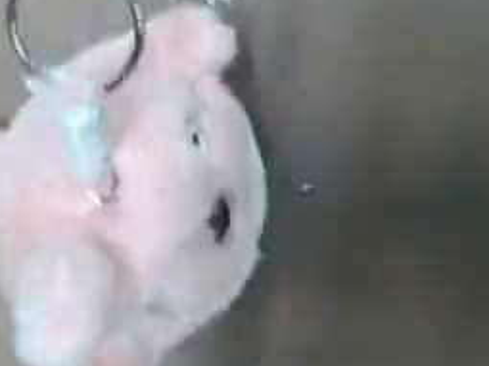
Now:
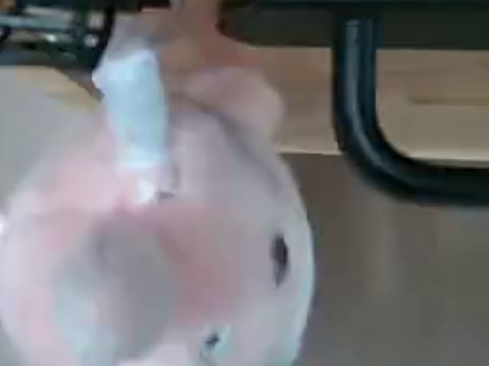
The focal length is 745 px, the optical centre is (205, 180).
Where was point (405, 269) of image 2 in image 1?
out of view
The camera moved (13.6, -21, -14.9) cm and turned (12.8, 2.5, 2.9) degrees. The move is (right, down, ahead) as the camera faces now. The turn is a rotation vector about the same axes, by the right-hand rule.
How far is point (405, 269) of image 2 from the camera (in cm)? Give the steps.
Same point in image 1: out of view, so can't triangulate
Depth ≈ 36.9 cm
